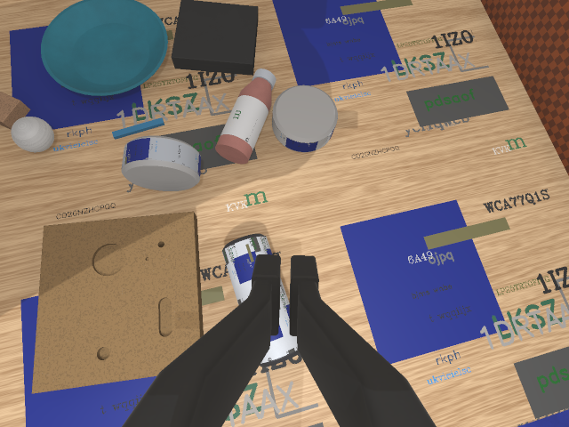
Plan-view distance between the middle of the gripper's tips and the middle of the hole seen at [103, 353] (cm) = 17.5
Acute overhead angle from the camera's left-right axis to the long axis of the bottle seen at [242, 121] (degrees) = 71
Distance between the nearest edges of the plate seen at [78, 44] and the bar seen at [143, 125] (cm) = 4.4
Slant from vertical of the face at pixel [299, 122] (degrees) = 90
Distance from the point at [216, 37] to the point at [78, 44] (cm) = 19.5
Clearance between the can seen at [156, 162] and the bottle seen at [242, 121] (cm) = 2.5
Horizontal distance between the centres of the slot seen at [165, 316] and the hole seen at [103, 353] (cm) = 6.9
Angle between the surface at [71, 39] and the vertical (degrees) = 63
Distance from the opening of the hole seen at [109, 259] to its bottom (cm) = 0.5
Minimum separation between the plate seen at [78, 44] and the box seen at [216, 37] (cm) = 0.8
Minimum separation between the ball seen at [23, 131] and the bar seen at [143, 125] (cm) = 6.6
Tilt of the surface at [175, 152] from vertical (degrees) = 58
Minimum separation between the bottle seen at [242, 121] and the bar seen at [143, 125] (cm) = 8.4
